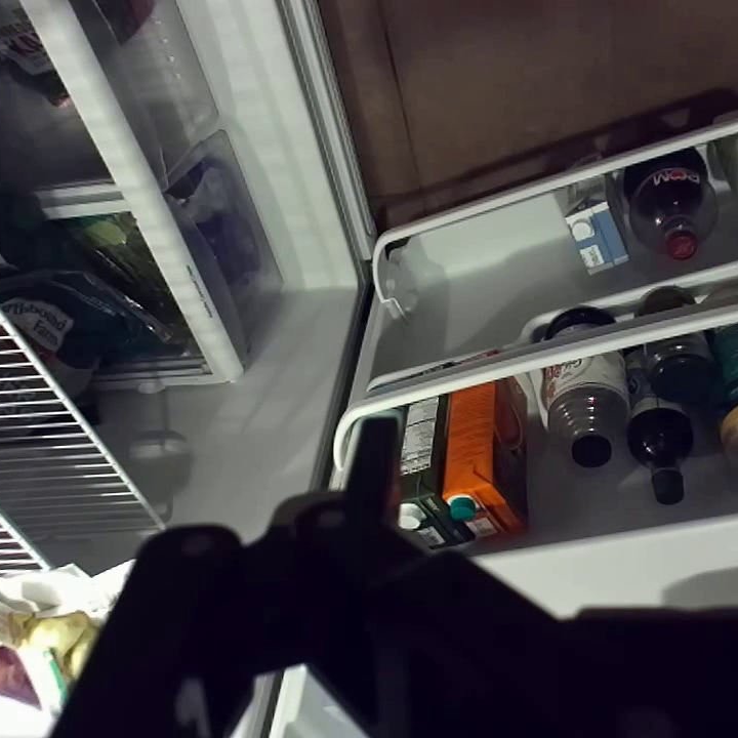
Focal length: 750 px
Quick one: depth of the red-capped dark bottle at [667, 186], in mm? 966 mm.
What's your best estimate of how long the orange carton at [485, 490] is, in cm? 16.8 cm.
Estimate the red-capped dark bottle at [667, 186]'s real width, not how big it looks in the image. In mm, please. 112 mm.
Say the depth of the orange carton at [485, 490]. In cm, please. 76.2 cm.
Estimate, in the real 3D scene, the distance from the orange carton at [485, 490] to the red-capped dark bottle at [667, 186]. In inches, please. 18.8 in.
